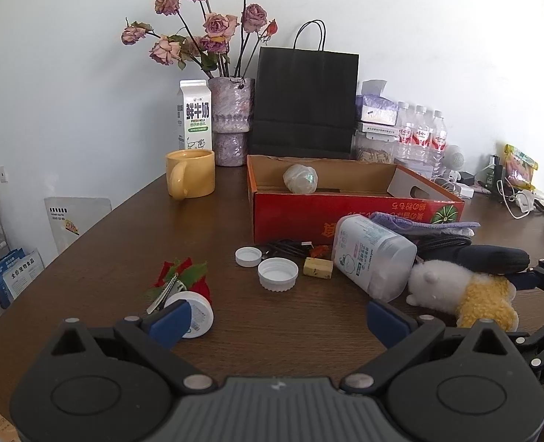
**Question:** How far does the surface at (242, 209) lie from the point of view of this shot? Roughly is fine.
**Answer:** I'd say 45 centimeters.

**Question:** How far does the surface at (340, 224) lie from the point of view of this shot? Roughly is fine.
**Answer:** I'd say 28 centimeters.

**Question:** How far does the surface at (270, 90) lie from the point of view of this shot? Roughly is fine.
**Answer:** I'd say 64 centimeters.

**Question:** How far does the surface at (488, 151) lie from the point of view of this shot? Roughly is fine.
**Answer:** I'd say 72 centimeters.

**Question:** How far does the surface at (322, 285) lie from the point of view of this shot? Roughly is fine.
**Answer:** I'd say 28 centimeters.

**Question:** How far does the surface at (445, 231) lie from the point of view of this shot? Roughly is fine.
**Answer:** I'd say 27 centimeters.

